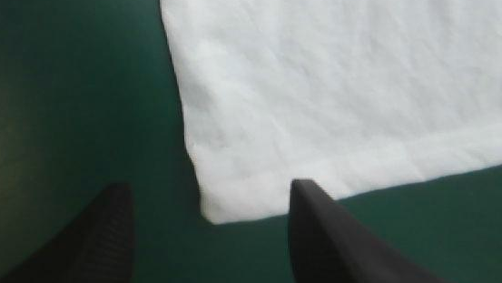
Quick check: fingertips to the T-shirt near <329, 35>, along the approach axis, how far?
89 mm

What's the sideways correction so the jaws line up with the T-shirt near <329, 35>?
right 52 mm

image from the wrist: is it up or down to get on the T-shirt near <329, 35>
up

